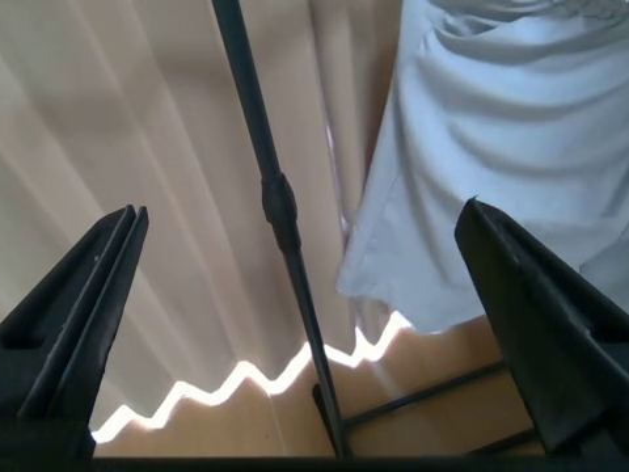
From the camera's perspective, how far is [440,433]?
37.73 inches

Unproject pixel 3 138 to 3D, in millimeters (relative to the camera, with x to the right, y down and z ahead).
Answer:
(-365, -115, 459)

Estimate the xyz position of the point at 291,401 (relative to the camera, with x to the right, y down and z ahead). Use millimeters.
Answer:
(-58, 412, 1051)

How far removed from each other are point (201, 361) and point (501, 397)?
680 mm

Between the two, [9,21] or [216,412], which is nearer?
[9,21]

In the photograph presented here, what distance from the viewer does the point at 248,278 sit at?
0.732 metres

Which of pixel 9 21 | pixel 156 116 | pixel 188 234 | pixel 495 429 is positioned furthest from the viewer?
pixel 495 429

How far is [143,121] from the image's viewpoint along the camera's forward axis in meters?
0.494

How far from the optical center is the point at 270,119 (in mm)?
570

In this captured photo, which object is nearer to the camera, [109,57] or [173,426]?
[109,57]

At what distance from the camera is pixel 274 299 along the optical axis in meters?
0.805

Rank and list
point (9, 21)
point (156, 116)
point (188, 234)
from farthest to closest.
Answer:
point (188, 234) → point (156, 116) → point (9, 21)

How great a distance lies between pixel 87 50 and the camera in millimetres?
425

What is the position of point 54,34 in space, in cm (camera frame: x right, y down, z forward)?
(-26.7, -20.8, 40.7)

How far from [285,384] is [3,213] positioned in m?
0.758

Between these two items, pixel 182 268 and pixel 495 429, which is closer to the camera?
pixel 182 268

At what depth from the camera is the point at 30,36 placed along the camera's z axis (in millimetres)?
401

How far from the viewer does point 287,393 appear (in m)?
1.064

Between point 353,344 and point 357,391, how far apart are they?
118 millimetres

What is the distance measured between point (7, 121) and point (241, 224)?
1.102ft

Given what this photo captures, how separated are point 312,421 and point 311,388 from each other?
3.19 inches

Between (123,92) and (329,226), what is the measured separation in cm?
38.8

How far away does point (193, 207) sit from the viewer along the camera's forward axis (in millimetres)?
596
